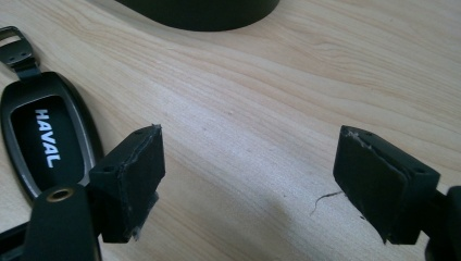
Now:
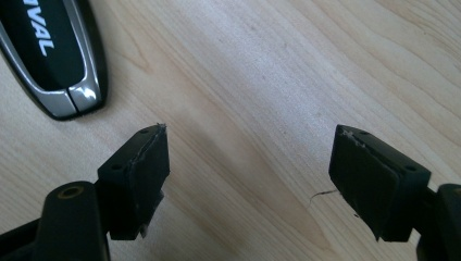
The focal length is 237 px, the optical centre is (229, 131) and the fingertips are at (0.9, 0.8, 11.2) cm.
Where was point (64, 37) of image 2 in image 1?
[69, 148]
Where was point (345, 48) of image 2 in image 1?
[312, 112]
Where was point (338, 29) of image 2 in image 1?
[301, 100]
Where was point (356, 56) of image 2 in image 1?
[324, 116]
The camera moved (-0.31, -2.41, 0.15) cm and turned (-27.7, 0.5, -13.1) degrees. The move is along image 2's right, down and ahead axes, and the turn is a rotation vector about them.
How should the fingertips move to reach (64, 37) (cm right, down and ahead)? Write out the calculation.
Match in image 1: (69, 148)
Lens distortion: small
Without the rotation = (69, 148) rotated by (27.7, -0.5, 13.1) degrees = (59, -17)
Disparity in y = -17 - 37 = -54 px
Pixels from centre = -17 - 131 = -148 px
Depth = (focal length * move down - pixels from centre * move ahead) / disparity = (237 * (-2.41) - (-148) * 0.15) / (-54) = (-571.17 - (-22.2)) / (-54) = -548.97 / (-54) = 10.2 cm
Right of the camera = (x - centre x) * depth / focal length = (64 - 229) * 10.2 / 237 = -7.1 cm
Down from the camera = (y - centre y) * depth / focal length = (37 - 131) * 10.2 / 237 = -4.0 cm
From the fingertips = (right, down, depth) - fingertips = (-7.1, -4.0, 10.2) - (0.9, 0.8, 11.2) = (-8.0, -4.8, -1.0) cm
If I closed now, would that point be between the fingertips? no
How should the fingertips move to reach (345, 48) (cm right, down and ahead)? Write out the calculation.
Match in image 1: (312, 112)
Lens distortion: small
Without the rotation = (312, 112) rotated by (27.7, -0.5, 13.1) degrees = (339, 7)
Disparity in y = 7 - 48 = -41 px
Pixels from centre = 7 - 131 = -124 px
Depth = (focal length * move down - pixels from centre * move ahead) / disparity = (237 * (-2.41) - (-124) * 0.15) / (-41) = (-571.17 - (-18.6)) / (-41) = -552.57 / (-41) = 13.5 cm
Right of the camera = (x - centre x) * depth / focal length = (345 - 229) * 13.5 / 237 = 6.6 cm
Down from the camera = (y - centre y) * depth / focal length = (48 - 131) * 13.5 / 237 = -4.7 cm
From the fingertips = (right, down, depth) - fingertips = (6.6, -4.7, 13.5) - (0.9, 0.8, 11.2) = (5.7, -5.5, 2.3) cm
If I closed now, would that point be between the fingertips? no
